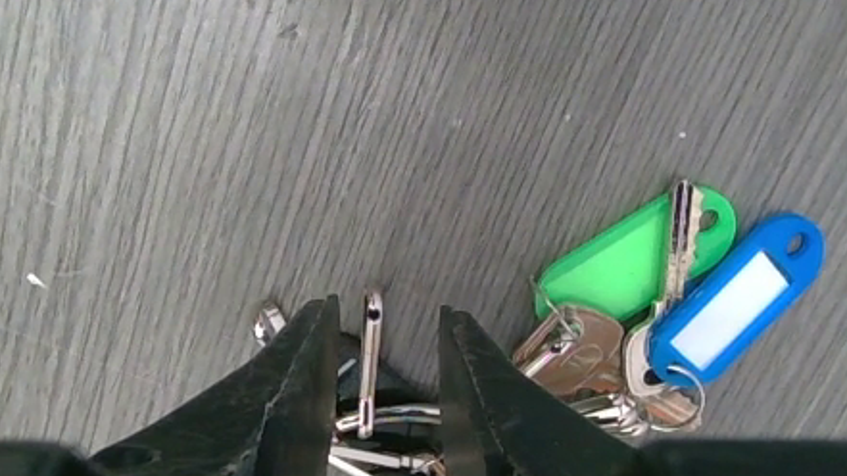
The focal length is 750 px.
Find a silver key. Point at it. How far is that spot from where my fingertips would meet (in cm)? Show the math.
Where the fingertips would meet: at (384, 322), depth: about 14.9 cm
Silver key: at (646, 384), depth: about 17.7 cm
Forward = object depth - fingertip depth = 17.7 - 14.9 = 2.8 cm
Right of the fingertips: about 6.1 cm
Down from the fingertips: about 1.8 cm
Distance = sqrt(forward^2 + right^2 + down^2) = sqrt(2.8^2 + 6.1^2 + 1.8^2) = 6.9 cm
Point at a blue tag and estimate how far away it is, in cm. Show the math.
Position in the image: (769, 269)
Edges: (661, 375), (813, 223)
Size in the image = sqrt((813 - 661)^2 + (375 - 223)^2) = 215 px
True size: about 4.8 cm
Depth = focal length * true size / size in the image = 750 * 4.8 / 215 = 16.7 cm
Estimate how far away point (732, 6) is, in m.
0.153
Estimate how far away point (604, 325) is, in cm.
17.4
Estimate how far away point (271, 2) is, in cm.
14.9
